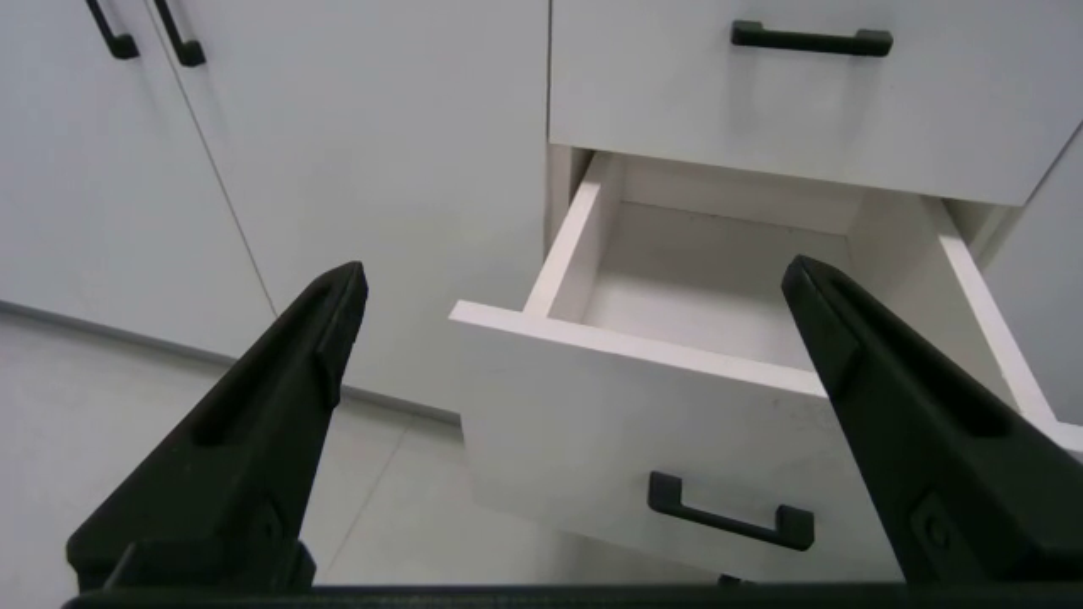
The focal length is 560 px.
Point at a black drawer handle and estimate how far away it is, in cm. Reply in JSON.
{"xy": [870, 43], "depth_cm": 36.1}
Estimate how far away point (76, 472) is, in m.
0.800
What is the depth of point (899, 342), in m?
0.099
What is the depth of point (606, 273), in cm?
60.9
